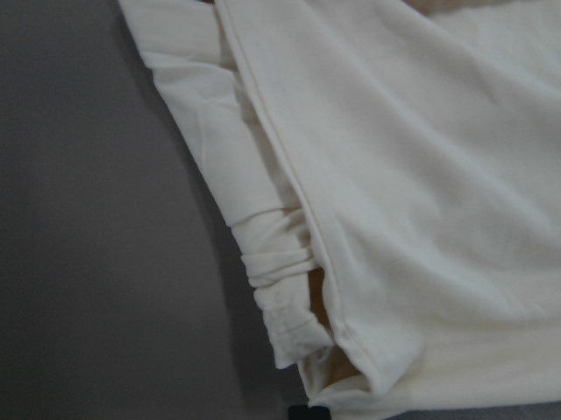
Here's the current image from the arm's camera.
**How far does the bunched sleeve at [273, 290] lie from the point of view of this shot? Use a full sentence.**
In this image, the depth of the bunched sleeve at [273, 290] is roughly 15.0 centimetres.

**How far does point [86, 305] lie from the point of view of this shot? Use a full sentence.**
In this image, the depth of point [86, 305] is roughly 17.3 centimetres.

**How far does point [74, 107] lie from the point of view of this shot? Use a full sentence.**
In this image, the depth of point [74, 107] is roughly 17.9 centimetres.

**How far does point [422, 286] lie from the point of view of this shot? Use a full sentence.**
In this image, the depth of point [422, 286] is roughly 16.0 centimetres.

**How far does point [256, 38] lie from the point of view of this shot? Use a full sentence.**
In this image, the depth of point [256, 38] is roughly 17.4 centimetres.

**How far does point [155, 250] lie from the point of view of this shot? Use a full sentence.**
In this image, the depth of point [155, 250] is roughly 17.8 centimetres.

